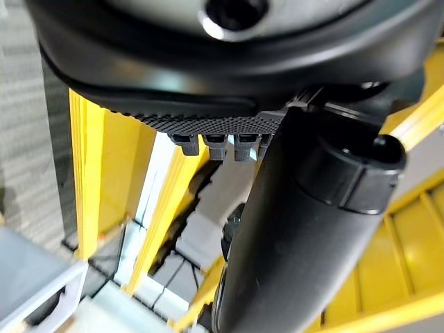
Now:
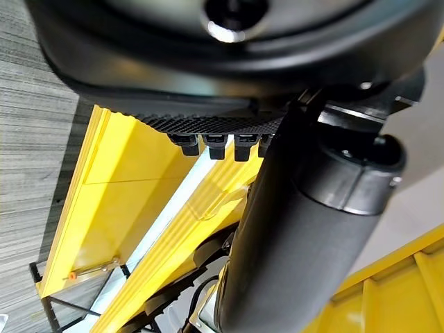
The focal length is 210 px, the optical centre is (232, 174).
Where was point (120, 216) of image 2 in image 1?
[120, 181]
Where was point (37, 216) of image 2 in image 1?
[51, 202]
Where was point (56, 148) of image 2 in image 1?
[44, 142]
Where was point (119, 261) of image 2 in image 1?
[131, 216]
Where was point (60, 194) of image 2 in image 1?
[61, 179]
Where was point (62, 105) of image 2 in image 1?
[36, 106]
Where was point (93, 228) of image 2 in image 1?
[103, 196]
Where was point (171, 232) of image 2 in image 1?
[168, 176]
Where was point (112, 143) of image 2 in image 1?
[94, 127]
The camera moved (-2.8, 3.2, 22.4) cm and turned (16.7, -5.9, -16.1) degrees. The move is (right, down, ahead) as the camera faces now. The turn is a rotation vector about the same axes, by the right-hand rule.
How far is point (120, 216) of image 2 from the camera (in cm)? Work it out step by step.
Same point in image 1: (120, 181)
Lens distortion: small
Corrected for the turn = (120, 181) rotated by (-16.7, 5.9, 16.1) degrees = (137, 213)
Shift in x = 137 - 120 = 17 px
Pixels from centre = 137 - 232 = -95 px
Depth = (focal length * move right - pixels from centre * move ahead) / shift = (210 * (-2.8) - (-95) * 22.4) / 17 = (-588 - (-2128)) / 17 = 1540 / 17 = 90.6 cm
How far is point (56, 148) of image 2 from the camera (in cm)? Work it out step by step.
Same point in image 1: (44, 142)
Lens distortion: small
Corrected for the turn = (44, 142) rotated by (-16.7, 5.9, 16.1) degrees = (91, 160)
Shift in x = 91 - 56 = 35 px
Pixels from centre = 91 - 232 = -141 px
Depth = (focal length * move right - pixels from centre * move ahead) / shift = (210 * (-2.8) - (-141) * 22.4) / 35 = (-588 - (-3158.4)) / 35 = 2570.4 / 35 = 73.4 cm
